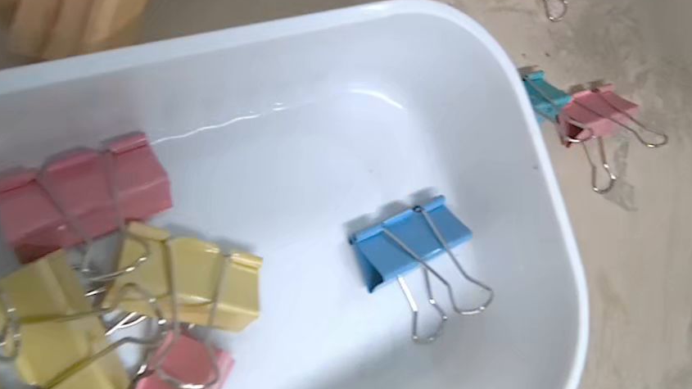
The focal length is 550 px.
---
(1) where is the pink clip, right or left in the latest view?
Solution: Left
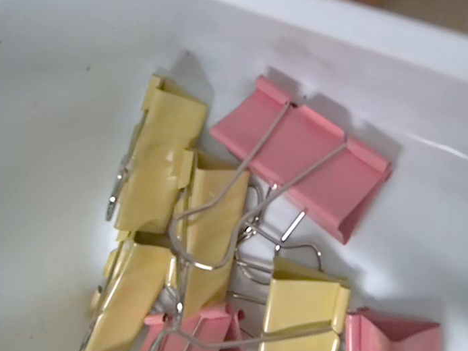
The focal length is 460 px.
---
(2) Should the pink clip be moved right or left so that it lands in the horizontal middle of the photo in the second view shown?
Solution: Left
